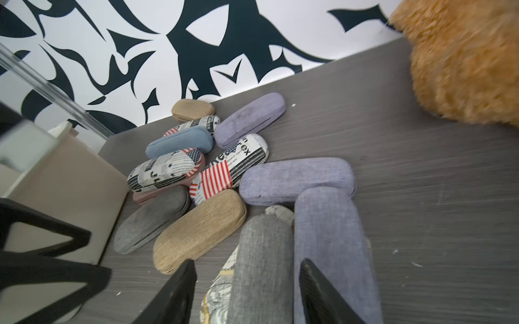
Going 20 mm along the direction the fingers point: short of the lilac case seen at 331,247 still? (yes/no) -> yes
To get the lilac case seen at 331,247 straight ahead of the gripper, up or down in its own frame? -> down
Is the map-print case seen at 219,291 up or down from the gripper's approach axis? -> down
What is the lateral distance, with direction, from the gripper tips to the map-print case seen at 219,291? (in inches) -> 1.4 to the left
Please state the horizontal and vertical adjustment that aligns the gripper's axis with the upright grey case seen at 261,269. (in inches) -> 0.4 to the right and 2.7 down
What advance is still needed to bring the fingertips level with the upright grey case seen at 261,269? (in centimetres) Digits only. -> 4.7
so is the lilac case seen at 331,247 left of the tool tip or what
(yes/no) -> no
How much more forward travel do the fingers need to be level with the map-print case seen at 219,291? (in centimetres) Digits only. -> 6.0
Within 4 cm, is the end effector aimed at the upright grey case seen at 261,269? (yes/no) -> no
